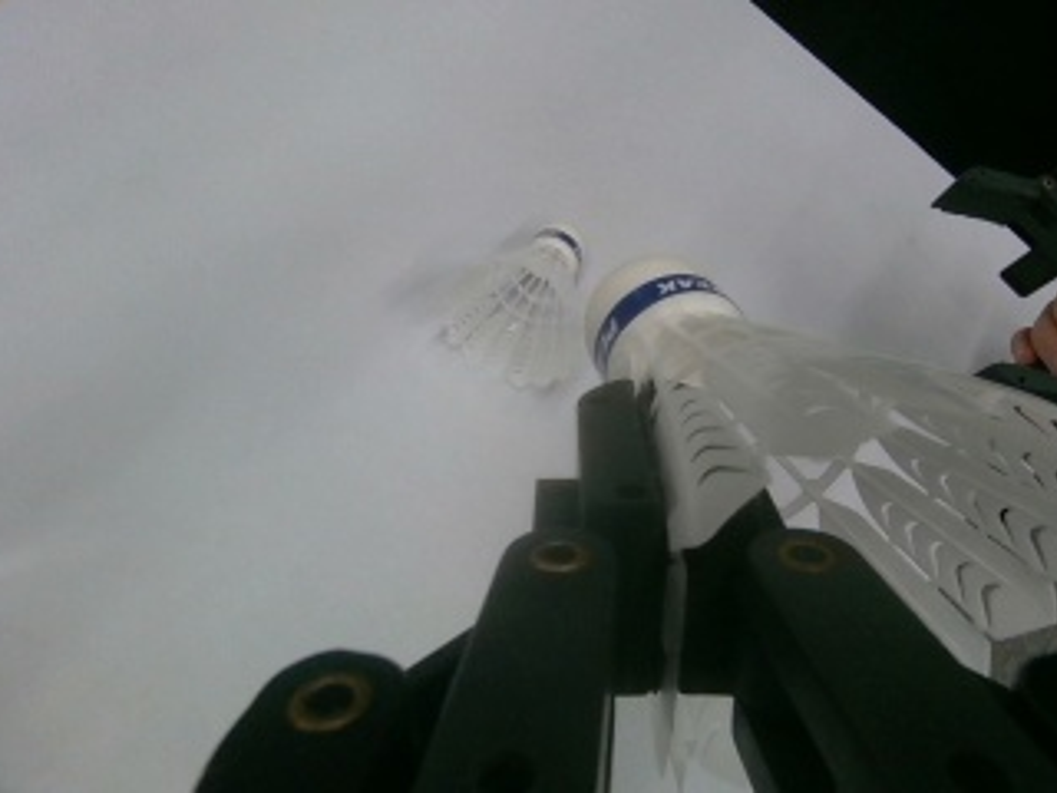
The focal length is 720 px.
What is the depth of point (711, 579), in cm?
7.7
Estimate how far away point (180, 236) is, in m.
0.299
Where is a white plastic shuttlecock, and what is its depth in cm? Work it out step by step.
Position in the image: (516, 322)
Opposite edges: (493, 368), (575, 236)
Size in the image = sqrt((575 - 493)^2 + (368 - 236)^2) = 155 px
Real size ≈ 7.2 cm
Distance from the camera = focal length * real size / size in the image = 720 * 7.2 / 155 = 33.4 cm
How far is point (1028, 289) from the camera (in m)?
0.349
